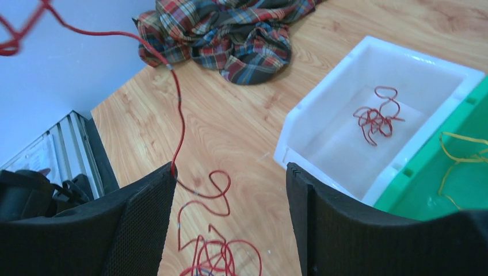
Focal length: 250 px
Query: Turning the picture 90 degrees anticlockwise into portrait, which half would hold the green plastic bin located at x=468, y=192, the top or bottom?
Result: Top.
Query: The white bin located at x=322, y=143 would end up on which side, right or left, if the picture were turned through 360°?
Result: Right.
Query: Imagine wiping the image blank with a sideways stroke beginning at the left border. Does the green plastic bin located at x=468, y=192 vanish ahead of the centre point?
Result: No.
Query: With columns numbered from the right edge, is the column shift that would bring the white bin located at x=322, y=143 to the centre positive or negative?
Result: Positive.
